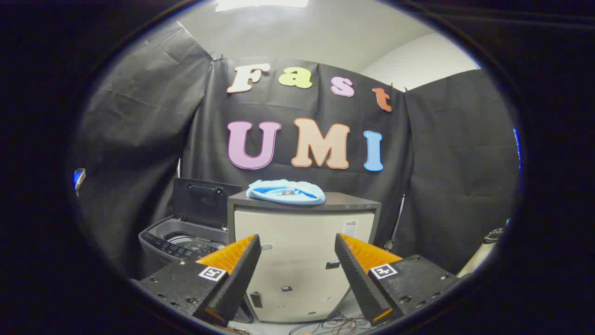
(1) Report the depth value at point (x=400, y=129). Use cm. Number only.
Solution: 88.9
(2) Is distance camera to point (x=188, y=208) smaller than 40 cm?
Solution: no
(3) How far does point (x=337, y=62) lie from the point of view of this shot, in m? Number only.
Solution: 1.361
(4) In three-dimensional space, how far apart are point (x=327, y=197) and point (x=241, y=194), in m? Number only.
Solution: 0.251
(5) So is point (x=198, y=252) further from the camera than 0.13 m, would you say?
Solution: yes
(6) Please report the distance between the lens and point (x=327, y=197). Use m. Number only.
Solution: 0.454
